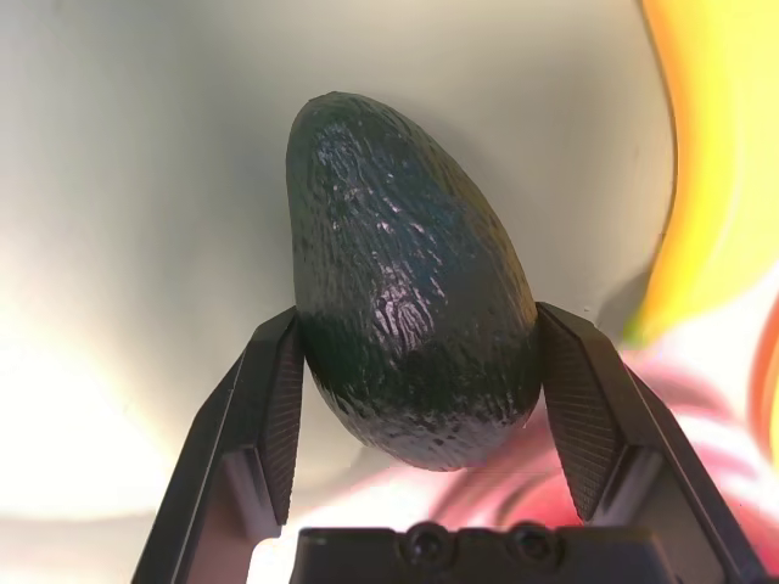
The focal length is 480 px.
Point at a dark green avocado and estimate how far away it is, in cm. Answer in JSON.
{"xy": [415, 301], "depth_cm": 10.6}
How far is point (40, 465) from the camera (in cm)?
13.5
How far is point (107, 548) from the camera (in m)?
0.150
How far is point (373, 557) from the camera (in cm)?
6.4
